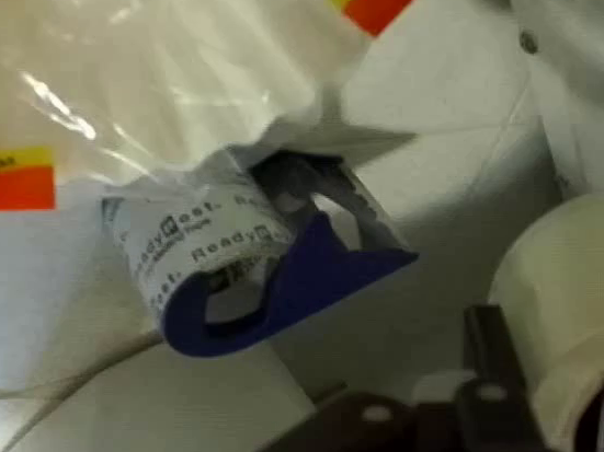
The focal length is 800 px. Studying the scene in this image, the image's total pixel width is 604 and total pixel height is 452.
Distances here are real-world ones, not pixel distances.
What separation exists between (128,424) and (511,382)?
0.209 meters

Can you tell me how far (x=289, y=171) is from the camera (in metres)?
0.280

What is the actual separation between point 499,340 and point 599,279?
0.021 m

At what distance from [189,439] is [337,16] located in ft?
0.573

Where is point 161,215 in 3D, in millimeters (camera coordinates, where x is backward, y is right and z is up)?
(-250, -42, 3)

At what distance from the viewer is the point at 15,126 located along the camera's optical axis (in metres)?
0.163

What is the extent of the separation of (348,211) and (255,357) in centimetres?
9.6

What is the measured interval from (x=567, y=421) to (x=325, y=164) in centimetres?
17.9

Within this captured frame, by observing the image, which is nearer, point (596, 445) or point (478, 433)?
point (478, 433)

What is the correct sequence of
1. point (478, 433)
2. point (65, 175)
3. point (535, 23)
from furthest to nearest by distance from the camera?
point (535, 23) → point (65, 175) → point (478, 433)

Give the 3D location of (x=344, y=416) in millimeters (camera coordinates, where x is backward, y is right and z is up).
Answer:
(-117, 6, -28)

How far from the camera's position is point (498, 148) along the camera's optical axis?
1.223ft

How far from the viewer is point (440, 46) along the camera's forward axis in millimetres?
304

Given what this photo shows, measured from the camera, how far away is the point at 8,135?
161 mm

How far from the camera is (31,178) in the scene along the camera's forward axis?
0.541ft

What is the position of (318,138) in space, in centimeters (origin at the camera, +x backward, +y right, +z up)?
(-30.7, 0.7, 3.3)

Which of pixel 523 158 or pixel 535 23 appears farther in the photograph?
pixel 523 158

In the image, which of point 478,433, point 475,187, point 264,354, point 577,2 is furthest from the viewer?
point 475,187

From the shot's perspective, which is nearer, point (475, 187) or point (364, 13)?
point (364, 13)

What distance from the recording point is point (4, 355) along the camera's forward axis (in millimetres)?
305

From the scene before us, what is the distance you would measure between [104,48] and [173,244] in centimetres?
7.6

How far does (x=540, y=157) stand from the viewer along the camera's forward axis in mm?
395

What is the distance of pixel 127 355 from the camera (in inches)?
13.38
